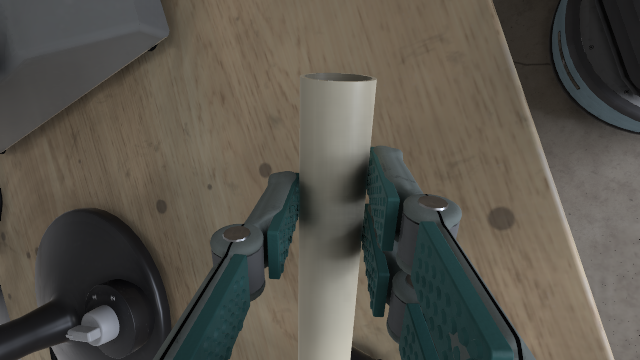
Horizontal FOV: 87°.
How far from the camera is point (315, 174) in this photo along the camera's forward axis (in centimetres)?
12.5

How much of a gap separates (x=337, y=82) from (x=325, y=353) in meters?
0.12

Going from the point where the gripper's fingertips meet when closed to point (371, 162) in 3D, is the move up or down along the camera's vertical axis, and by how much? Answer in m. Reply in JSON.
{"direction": "up", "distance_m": 0.019}

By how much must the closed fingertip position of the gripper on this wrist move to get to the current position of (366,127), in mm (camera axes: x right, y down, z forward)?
(12, -32, -9)

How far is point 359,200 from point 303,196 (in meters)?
0.02

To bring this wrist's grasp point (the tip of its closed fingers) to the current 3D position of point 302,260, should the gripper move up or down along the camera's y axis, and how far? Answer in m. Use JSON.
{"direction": "down", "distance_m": 0.022}

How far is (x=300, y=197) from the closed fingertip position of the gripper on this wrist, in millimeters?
15

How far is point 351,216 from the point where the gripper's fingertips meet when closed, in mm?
8

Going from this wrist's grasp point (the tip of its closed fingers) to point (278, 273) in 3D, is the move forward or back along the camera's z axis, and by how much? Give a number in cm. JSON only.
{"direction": "back", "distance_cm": 2.4}

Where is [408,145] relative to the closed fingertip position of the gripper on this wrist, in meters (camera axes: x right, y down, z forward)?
(0.053, -0.035, 0.087)

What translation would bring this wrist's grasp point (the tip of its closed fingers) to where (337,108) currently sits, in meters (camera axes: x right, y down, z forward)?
(0.001, -0.037, -0.016)

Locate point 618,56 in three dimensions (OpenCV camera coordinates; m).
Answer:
(0.585, -0.242, 0.658)

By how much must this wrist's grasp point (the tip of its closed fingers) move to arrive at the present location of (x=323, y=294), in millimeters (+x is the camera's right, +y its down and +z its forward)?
(-3, 37, 16)

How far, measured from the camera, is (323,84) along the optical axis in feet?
0.36

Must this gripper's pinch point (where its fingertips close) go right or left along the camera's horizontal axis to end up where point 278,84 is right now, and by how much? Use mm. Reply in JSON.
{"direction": "left", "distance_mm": 35}

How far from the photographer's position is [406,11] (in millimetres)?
209

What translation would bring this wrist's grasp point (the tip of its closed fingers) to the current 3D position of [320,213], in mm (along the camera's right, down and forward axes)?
(-4, 0, 1)

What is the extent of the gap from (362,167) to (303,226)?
35mm

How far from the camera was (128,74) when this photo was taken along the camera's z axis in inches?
12.47

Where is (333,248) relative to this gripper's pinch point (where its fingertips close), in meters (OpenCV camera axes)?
(0.001, 0.015, 0.006)
